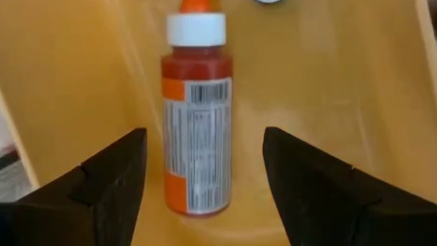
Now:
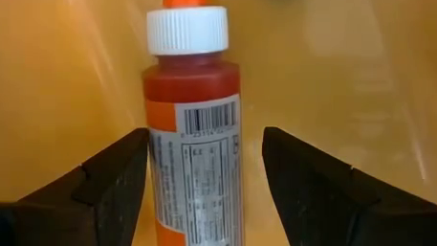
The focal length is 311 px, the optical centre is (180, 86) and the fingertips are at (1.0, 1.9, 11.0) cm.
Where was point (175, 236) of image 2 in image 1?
[178, 180]
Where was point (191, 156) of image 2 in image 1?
[194, 120]
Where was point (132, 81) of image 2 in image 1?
[152, 64]
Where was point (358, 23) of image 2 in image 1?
[321, 30]
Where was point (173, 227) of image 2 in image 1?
[178, 173]
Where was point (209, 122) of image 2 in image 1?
[209, 95]
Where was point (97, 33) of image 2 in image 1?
[126, 29]
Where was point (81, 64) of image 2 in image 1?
[112, 50]
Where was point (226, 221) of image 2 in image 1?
[217, 170]
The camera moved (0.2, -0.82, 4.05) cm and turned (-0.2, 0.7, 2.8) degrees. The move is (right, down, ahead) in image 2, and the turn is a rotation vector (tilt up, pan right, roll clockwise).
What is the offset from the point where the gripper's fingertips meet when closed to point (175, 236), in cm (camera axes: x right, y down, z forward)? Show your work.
Match in image 1: (178, 180)
Lens distortion: small
Corrected for the turn = (178, 180) rotated by (0.2, -0.7, -2.8) degrees = (179, 179)
Parallax in y = 179 - 236 = -57 px
Pixels from centre = 179 - 86 = 93 px
Depth = (focal length × move down - pixels from centre × move ahead) / parallax = (311 × (-0.82) - 93 × 4.05) / (-57) = (-255.02 - 376.65) / (-57) = -631.67 / (-57) = 11.1 cm
Right of the camera = (x - centre x) × depth / focal length = (175 - 180) × 11.1 / 311 = -0.2 cm
Down from the camera = (y - centre y) × depth / focal length = (236 - 86) × 11.1 / 311 = 5.4 cm
From the fingertips = (right, down, depth) - fingertips = (-0.2, 5.4, 11.1) - (1.0, 1.9, 11.0) = (-1.2, 3.5, 0.1) cm
If I closed now, would that point be between the fingertips? no
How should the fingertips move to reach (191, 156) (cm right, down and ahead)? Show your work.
Match in image 1: (194, 120)
Lens distortion: small
Corrected for the turn = (194, 120) rotated by (0.2, -0.7, -2.8) degrees = (192, 118)
Parallax in y = 118 - 156 = -38 px
Pixels from centre = 118 - 86 = 32 px
Depth = (focal length × move down - pixels from centre × move ahead) / parallax = (311 × (-0.82) - 32 × 4.05) / (-38) = (-255.02 - 129.6) / (-38) = -384.62 / (-38) = 10.1 cm
Right of the camera = (x - centre x) × depth / focal length = (191 - 180) × 10.1 / 311 = 0.4 cm
Down from the camera = (y - centre y) × depth / focal length = (156 - 86) × 10.1 / 311 = 2.3 cm
From the fingertips = (right, down, depth) - fingertips = (0.4, 2.3, 10.1) - (1.0, 1.9, 11.0) = (-0.6, 0.4, -0.9) cm
If I closed now, would that point be between the fingertips? yes
